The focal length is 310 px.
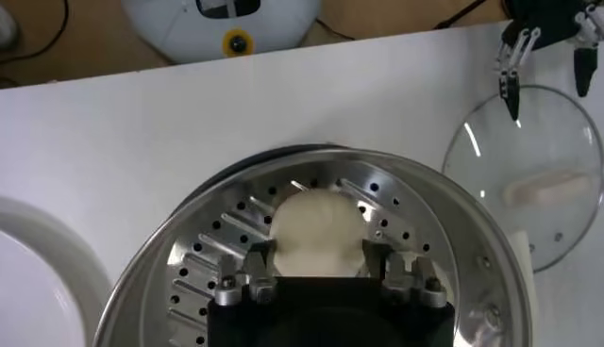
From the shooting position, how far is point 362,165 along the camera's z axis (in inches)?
9.94

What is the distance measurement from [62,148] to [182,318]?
25.2 cm

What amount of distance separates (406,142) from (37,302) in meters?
0.487

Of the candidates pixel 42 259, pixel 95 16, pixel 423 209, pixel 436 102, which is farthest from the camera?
pixel 95 16

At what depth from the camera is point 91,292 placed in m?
0.367

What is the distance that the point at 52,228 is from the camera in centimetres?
35.6

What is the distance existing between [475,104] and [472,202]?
30.0 centimetres

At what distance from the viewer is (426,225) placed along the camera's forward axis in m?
0.274

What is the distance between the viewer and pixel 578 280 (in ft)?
1.686

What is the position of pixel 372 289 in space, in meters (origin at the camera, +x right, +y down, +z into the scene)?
(0.034, 0.058, 0.156)

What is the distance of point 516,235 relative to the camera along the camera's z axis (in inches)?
9.82

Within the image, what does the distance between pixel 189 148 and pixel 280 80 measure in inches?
5.55

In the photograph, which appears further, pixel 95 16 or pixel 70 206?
pixel 95 16

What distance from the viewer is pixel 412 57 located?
1.374 ft

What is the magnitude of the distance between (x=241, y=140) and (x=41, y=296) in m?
0.285

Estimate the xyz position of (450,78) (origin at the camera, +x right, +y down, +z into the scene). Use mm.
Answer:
(204, -135, 432)

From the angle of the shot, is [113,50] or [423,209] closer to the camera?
[423,209]

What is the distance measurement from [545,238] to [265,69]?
1.644 ft

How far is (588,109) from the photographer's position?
0.479 metres

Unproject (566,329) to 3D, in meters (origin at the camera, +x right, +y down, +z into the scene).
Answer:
(0.442, 0.262, 0.520)

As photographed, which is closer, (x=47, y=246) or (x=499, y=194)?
(x=47, y=246)

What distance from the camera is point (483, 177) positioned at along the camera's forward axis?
456 mm

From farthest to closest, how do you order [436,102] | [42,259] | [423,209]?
[436,102] → [42,259] → [423,209]
